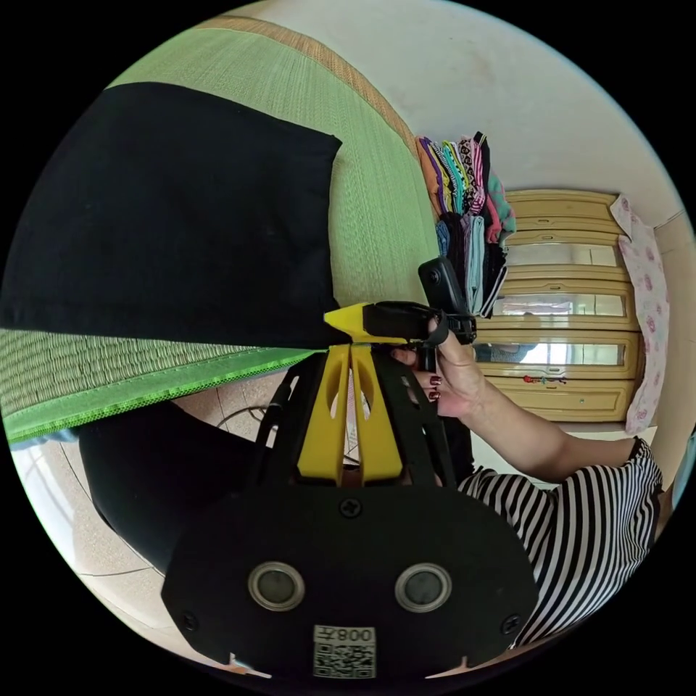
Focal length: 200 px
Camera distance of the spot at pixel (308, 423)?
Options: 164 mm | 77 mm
77 mm

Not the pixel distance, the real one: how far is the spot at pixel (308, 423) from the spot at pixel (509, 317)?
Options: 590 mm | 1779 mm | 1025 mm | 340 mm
1779 mm

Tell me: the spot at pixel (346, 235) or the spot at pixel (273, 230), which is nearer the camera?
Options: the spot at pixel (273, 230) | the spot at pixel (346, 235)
the spot at pixel (273, 230)

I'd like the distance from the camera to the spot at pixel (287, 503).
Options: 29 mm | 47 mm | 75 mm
47 mm

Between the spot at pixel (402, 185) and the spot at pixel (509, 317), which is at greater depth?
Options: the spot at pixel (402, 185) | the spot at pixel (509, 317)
the spot at pixel (509, 317)

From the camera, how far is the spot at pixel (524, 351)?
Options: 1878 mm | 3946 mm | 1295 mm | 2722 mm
1295 mm

